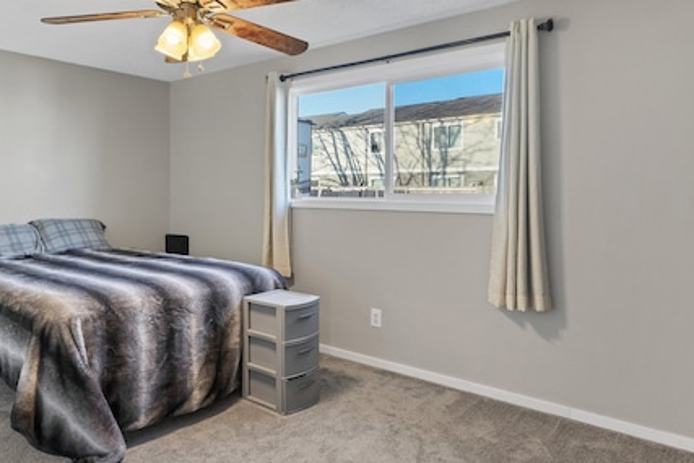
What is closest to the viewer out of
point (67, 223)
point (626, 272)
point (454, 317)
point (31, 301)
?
point (31, 301)

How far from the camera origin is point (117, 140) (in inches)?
186

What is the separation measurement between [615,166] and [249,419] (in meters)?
2.30

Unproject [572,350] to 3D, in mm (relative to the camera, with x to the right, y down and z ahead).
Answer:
(1194, 630, 3135)

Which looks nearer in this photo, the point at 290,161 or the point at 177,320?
the point at 177,320

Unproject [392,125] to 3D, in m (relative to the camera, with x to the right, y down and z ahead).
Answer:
(0.31, -0.75, 3.87)

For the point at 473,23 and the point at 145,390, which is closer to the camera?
the point at 145,390

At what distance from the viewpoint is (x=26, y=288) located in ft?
8.54

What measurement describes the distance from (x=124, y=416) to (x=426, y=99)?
265 cm

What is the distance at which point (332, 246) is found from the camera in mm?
4062

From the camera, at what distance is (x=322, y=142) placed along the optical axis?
4269mm

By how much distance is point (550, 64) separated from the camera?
310 cm

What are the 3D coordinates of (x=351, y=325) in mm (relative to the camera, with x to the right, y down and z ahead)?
(19, 676, 4008)

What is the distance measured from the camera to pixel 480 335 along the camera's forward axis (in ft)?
11.3

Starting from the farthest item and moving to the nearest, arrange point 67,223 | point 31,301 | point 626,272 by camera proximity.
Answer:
point 67,223
point 626,272
point 31,301

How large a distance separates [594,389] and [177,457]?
2155mm

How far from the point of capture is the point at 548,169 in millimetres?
3135

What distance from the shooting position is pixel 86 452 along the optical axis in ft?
7.31

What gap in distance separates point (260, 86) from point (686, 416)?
11.3ft

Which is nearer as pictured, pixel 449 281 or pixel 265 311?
pixel 265 311

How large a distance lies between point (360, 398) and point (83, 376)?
5.36ft

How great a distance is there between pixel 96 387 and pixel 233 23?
177 cm

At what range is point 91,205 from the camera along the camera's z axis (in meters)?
4.55
